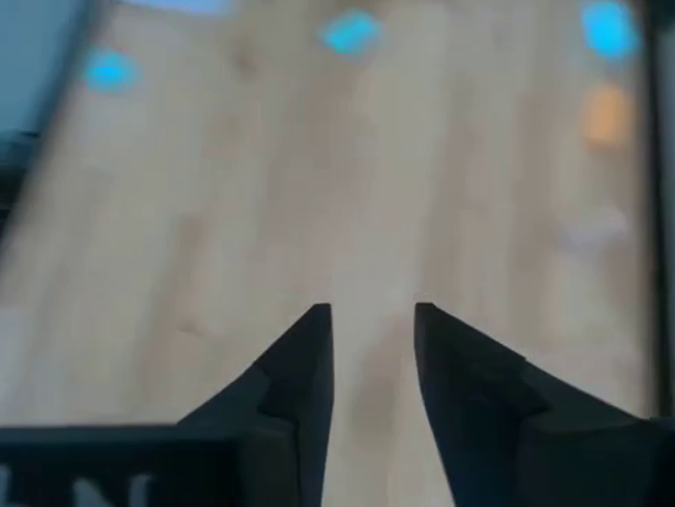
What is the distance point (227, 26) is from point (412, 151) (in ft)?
1.009

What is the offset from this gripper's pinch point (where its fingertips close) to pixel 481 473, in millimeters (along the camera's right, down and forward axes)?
(13, 15, -38)

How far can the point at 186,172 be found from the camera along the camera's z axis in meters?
0.547

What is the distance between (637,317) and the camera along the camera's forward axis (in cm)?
47.8

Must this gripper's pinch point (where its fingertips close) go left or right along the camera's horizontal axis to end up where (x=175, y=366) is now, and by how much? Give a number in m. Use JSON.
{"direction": "left", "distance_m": 0.181}

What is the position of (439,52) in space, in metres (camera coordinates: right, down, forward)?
(0.131, -0.258, 0.588)

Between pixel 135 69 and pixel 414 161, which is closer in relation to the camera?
pixel 414 161

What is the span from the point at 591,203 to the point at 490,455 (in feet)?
1.746

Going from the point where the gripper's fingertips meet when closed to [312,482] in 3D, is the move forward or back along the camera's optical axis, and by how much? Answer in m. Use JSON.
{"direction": "back", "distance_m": 0.036}

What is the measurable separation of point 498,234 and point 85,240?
1.549 feet

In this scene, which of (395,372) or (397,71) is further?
(397,71)

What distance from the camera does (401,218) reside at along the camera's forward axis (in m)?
0.521

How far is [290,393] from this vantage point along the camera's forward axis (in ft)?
0.211

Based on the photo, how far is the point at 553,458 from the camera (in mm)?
52

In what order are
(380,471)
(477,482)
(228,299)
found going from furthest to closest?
(228,299), (380,471), (477,482)

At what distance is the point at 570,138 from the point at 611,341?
240 millimetres

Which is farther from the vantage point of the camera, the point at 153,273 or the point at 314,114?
the point at 314,114

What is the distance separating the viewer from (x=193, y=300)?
49.9cm

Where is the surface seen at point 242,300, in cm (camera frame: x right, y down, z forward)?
(-10.4, 5.1, 49.8)

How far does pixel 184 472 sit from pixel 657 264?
22.55 inches

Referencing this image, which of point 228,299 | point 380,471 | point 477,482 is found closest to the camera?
point 477,482

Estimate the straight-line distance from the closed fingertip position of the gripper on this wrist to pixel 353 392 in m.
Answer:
0.376

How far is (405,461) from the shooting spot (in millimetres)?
444

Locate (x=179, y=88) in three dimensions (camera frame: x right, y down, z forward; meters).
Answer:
(-0.204, -0.212, 0.584)

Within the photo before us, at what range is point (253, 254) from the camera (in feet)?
1.684

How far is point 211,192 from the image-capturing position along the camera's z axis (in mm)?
538

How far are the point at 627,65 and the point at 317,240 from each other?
452 millimetres
